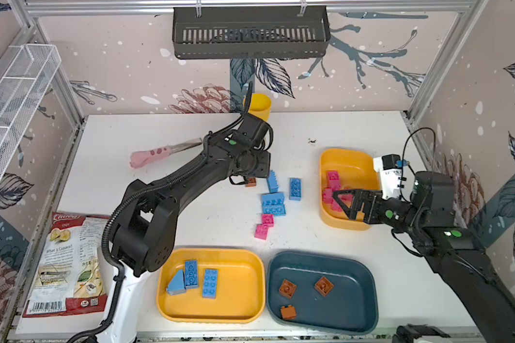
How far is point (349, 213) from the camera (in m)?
0.729
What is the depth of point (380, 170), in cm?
73.7
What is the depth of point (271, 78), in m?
1.194
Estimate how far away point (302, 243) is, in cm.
93.8
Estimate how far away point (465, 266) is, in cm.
52.8
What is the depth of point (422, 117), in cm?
126.4
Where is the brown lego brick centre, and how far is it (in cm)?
(323, 285), 84.5 cm
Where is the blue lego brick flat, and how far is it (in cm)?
(210, 279), 86.1 cm
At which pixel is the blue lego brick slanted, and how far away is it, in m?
(177, 285), 0.838 m
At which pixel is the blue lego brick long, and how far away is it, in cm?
(191, 279), 85.2 cm
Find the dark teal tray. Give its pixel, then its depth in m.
(351, 305), 0.819 m
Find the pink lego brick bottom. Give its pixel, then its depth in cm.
(260, 232), 94.3 cm
